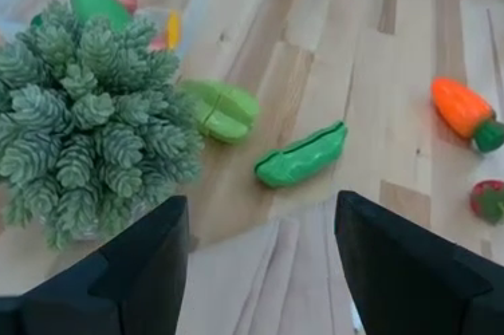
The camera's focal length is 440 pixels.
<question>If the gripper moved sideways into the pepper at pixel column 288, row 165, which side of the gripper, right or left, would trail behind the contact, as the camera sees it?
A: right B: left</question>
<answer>B: left</answer>
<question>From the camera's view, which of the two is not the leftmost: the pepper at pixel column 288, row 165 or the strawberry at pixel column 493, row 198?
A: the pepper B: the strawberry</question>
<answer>B: the strawberry</answer>
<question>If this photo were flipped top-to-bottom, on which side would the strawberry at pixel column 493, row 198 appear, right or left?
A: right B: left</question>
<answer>A: right</answer>
